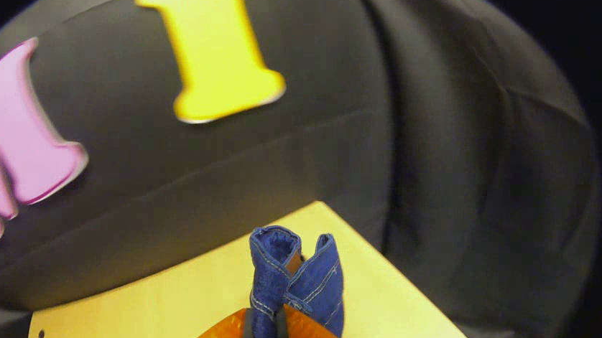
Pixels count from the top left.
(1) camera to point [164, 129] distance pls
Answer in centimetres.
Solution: 29 centimeters
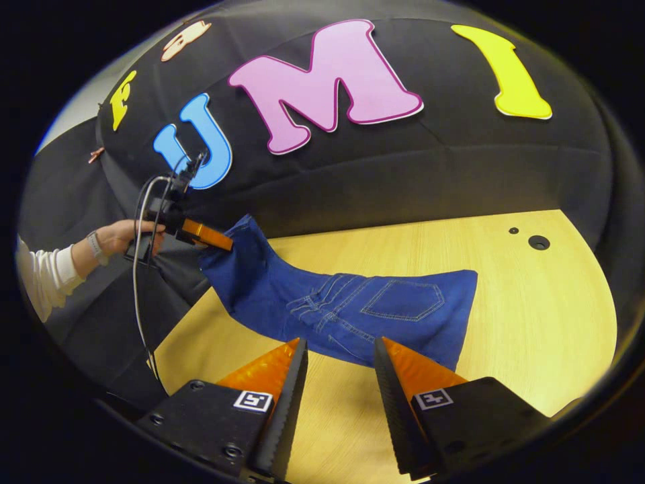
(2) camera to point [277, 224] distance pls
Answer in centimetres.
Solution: 71 centimeters
